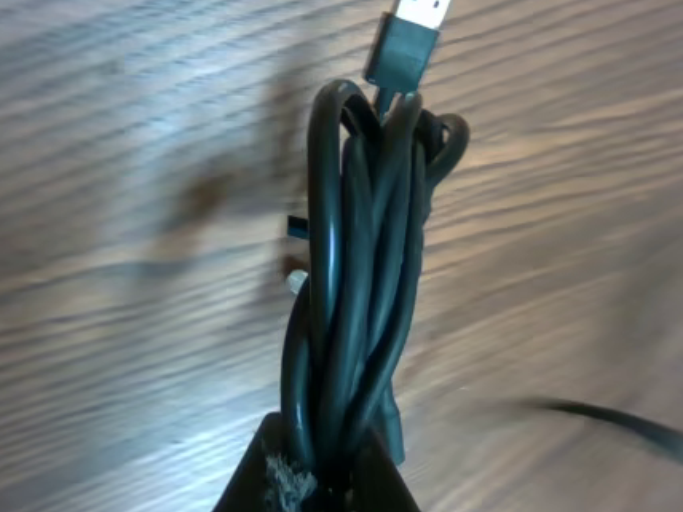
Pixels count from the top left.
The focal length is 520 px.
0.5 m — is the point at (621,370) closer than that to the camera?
yes
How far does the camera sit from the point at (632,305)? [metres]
Depth: 0.301 m.
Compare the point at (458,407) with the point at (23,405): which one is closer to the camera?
The point at (23,405) is closer to the camera.
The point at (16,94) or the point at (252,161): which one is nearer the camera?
Looks like the point at (16,94).
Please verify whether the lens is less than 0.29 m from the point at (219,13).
yes
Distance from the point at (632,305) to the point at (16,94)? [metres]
Close to 0.316 m.
